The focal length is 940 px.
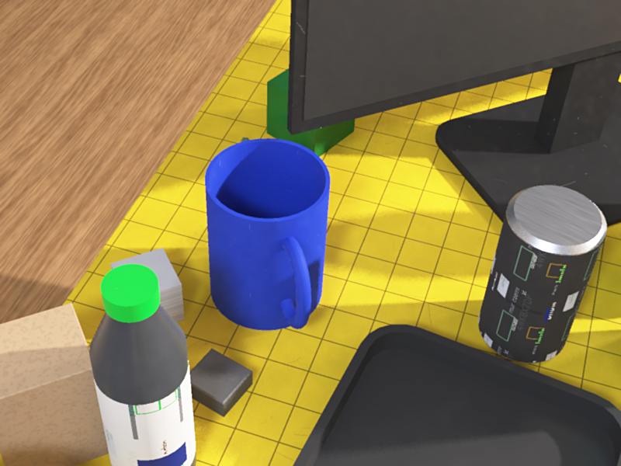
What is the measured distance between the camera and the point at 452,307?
71.9cm

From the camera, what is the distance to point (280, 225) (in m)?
0.620

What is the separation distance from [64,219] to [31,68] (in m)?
0.518

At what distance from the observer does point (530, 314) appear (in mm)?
642

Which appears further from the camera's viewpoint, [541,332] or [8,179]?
[8,179]

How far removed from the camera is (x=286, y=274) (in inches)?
25.82

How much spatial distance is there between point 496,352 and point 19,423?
33.5 cm

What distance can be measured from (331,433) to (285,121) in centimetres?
31.2

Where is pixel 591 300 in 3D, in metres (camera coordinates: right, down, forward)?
(0.219, 0.053, 0.730)

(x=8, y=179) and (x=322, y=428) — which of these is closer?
(x=322, y=428)

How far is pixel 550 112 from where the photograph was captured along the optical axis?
32.32 inches

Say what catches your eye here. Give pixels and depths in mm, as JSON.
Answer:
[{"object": "block", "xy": [219, 382], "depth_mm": 639}, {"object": "mug", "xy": [263, 244], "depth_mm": 631}, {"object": "bottle", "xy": [142, 373], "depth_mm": 506}, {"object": "can", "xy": [540, 272], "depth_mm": 613}]

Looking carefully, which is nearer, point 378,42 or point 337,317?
point 378,42

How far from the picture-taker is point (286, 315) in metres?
0.668

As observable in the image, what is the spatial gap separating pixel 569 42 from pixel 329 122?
0.685 ft

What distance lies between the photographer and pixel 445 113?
89.3cm

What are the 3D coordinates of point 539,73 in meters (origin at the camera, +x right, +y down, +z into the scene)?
(0.232, -0.161, 0.947)

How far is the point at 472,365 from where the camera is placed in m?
0.665
